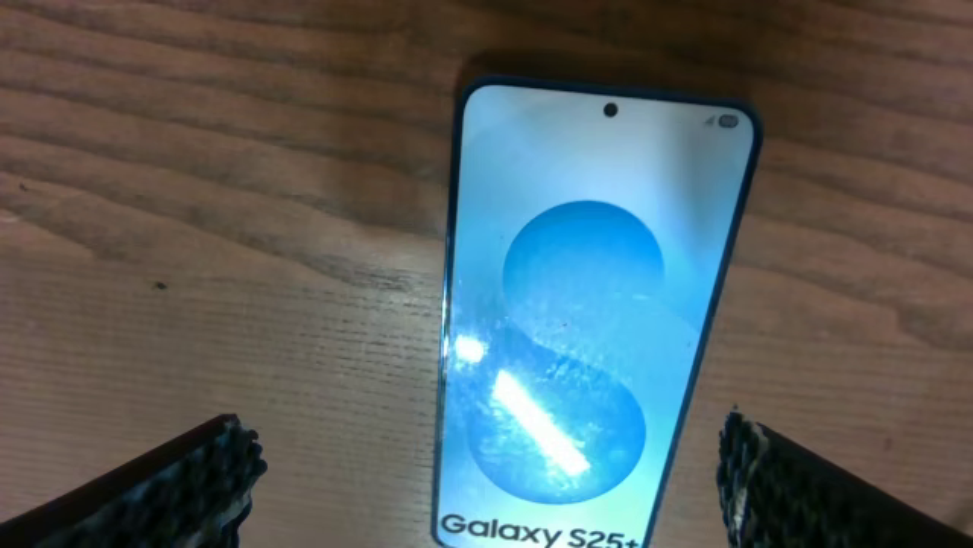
* **distance from fingertips to the phone at (602,172) (inches):** 2.8
